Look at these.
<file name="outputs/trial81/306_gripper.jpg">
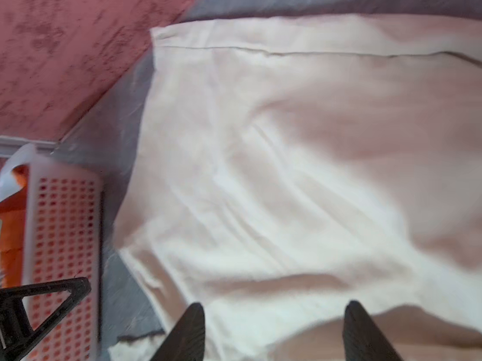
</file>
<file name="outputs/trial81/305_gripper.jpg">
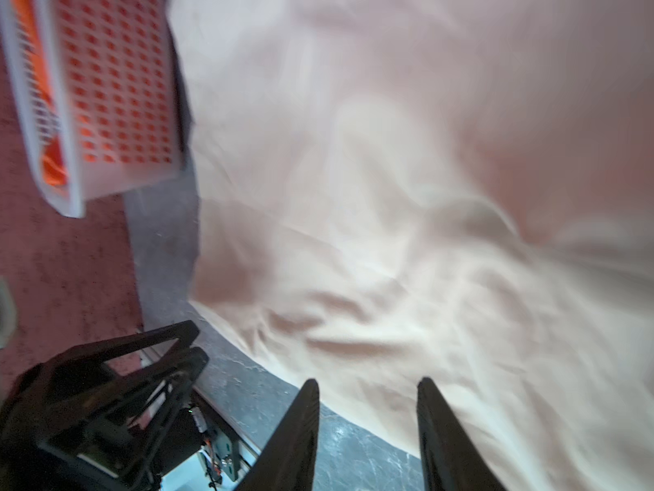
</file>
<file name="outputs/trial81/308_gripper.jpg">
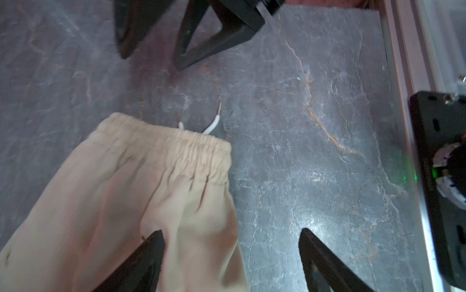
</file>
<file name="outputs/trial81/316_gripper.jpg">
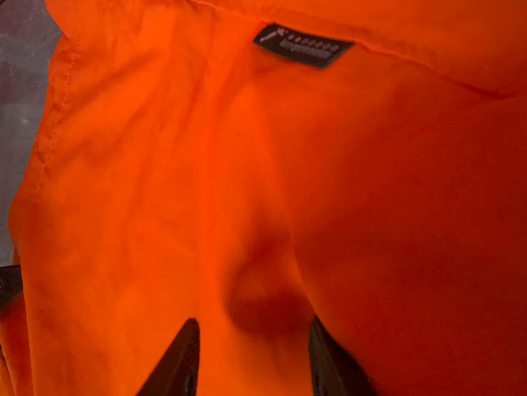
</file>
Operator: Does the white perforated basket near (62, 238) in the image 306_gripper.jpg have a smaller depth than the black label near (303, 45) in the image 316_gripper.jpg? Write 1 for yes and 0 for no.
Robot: 0
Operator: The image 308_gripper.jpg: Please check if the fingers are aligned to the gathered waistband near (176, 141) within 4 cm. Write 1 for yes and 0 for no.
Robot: 0
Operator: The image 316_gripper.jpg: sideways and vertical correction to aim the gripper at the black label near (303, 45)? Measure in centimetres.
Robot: right 2.2, then up 8.5
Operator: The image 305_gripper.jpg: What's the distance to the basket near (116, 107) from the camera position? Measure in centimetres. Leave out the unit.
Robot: 26.4
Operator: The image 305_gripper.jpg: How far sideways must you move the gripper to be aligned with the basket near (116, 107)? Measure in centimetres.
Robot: left 23.5
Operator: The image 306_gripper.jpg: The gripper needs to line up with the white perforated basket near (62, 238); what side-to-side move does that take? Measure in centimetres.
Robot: left 29.7
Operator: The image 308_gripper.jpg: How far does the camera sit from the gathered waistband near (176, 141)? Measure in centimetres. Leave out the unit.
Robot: 16.9
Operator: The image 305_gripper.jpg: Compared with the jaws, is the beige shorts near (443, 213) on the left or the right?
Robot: right
